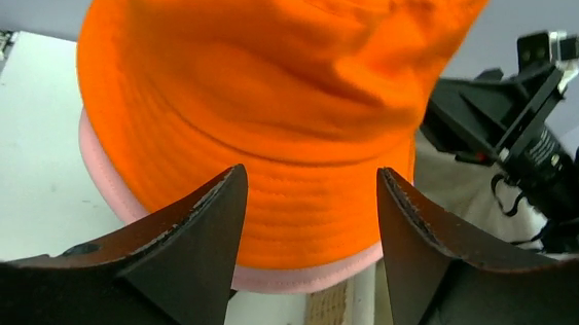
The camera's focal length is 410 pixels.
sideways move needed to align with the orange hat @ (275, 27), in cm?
left: 1.4 centimetres
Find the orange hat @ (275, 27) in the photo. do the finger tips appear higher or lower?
lower
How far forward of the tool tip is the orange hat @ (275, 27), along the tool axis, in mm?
37 millimetres
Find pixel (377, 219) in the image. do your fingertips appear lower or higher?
higher
